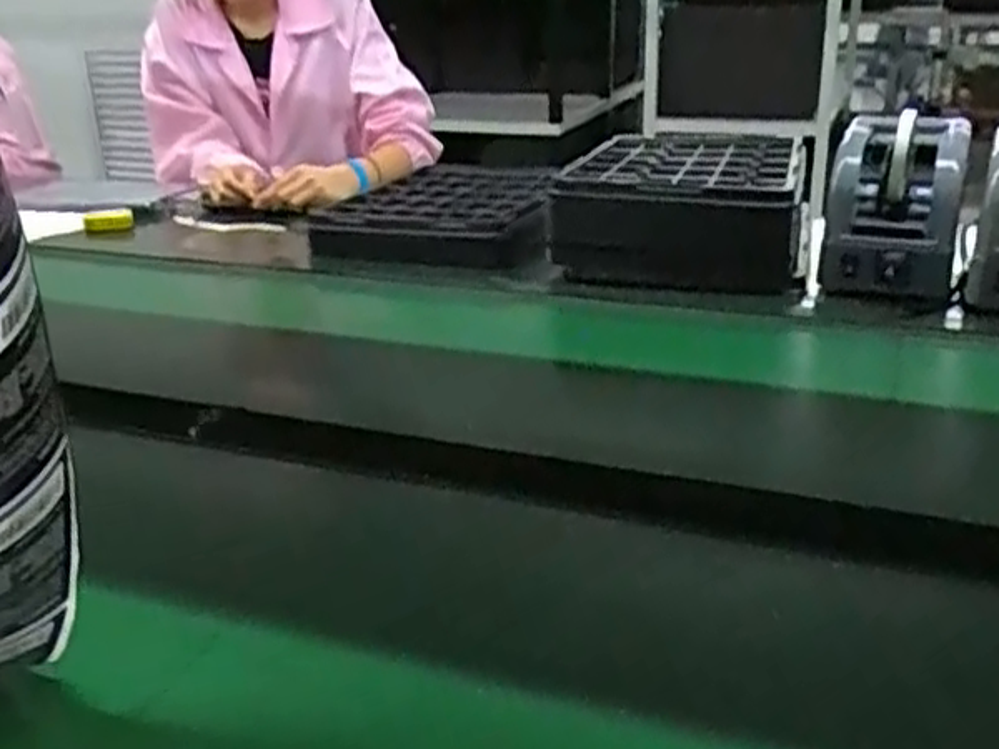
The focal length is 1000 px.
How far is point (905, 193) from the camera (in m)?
0.864
